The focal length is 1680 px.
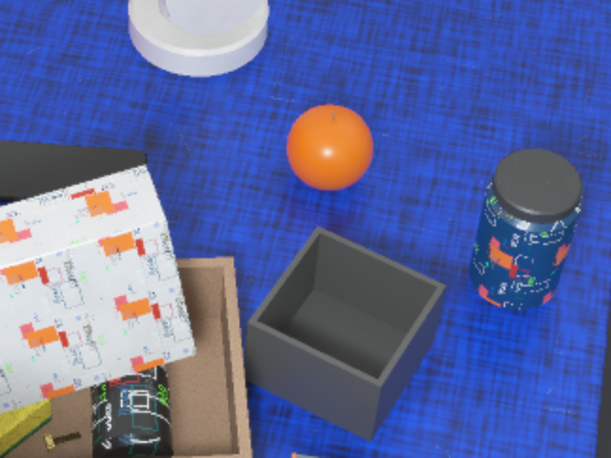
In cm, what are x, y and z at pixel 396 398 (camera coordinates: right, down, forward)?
(7.6, 14.1, 139.5)

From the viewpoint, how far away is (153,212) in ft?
3.99

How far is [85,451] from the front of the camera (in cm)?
134.5

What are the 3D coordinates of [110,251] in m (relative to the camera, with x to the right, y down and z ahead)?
(-0.141, 0.016, 1.216)

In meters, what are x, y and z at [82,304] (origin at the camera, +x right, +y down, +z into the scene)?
(-0.166, 0.056, 1.245)

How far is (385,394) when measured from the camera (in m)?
1.34

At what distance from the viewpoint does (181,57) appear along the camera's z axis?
160.2 cm

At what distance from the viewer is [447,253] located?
1.50m

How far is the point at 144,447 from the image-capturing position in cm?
129.0

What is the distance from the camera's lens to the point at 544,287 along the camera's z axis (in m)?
1.45

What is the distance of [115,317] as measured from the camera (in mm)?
1267

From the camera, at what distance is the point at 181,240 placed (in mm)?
1494
